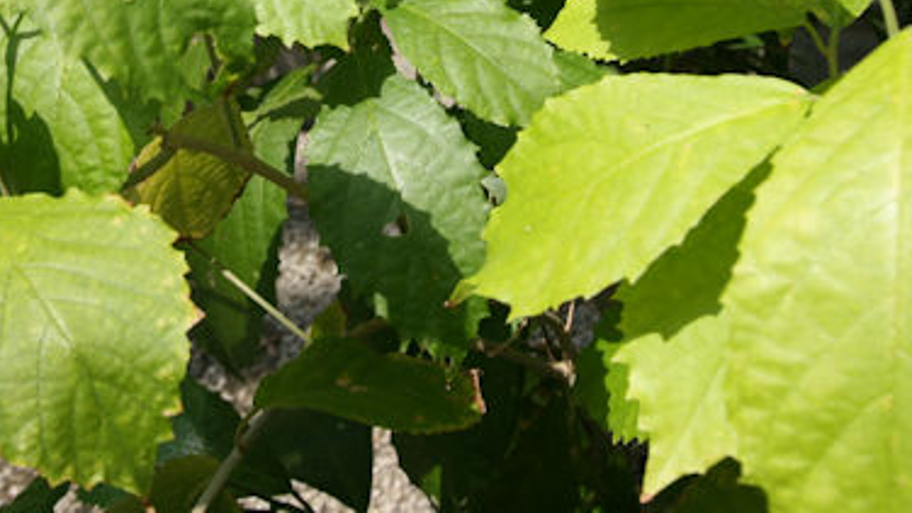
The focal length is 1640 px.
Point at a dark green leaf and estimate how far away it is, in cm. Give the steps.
Pixel: (373, 387)
Edges: (266, 378), (482, 404)
Span in pixels = √((482 − 266)² + (404 − 378)²) = 218 px
Real span ≈ 7.8 cm
Distance = focal length × real span / span in pixels = 1640 × 7.8 / 218 = 58.7 cm
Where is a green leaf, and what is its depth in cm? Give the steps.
Pixel: (623, 178)
Edges: (463, 285), (781, 81)
Span in pixels = √((781 − 463)² + (285 − 81)²) = 378 px
Real span ≈ 10.5 cm
Distance = focal length × real span / span in pixels = 1640 × 10.5 / 378 = 45.6 cm
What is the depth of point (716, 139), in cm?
44.8
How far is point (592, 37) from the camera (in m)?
0.52
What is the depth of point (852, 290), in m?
0.40
